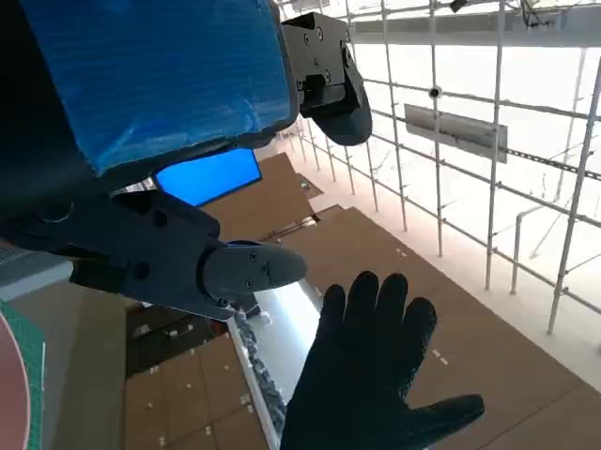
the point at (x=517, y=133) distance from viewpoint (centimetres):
277.4
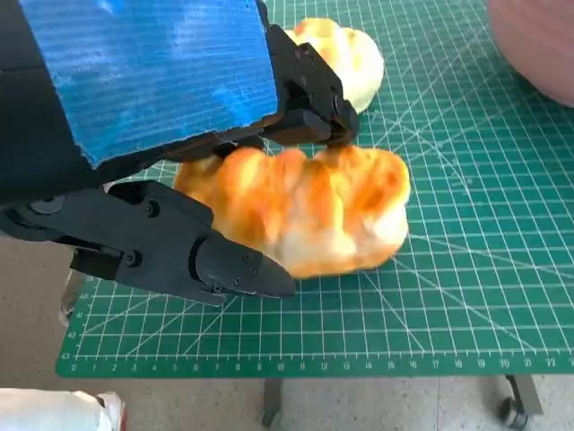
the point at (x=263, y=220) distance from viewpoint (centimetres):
13.6
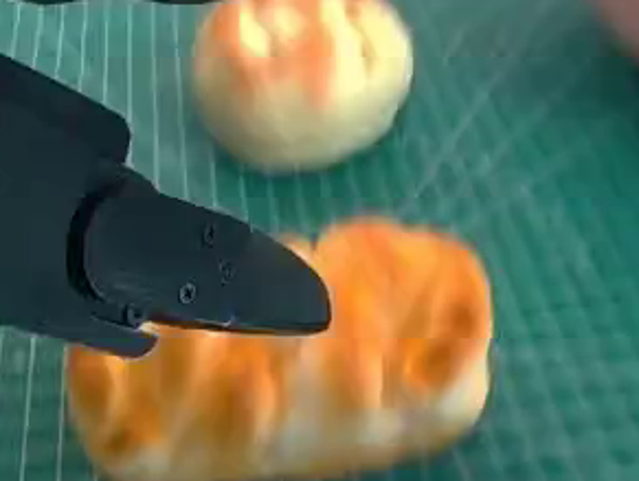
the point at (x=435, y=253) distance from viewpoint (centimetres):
21.5
